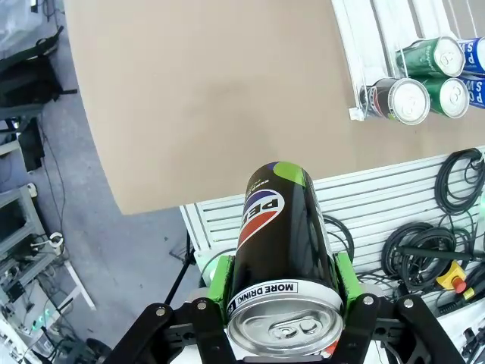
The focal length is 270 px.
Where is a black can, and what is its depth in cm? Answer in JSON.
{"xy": [285, 276], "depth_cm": 10.4}
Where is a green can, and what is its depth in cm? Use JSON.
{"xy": [438, 57], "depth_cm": 24.1}
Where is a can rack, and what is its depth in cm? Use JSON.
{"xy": [377, 28], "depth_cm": 35.1}
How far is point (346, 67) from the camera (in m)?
0.391
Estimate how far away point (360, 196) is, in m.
0.610
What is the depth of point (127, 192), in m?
0.528
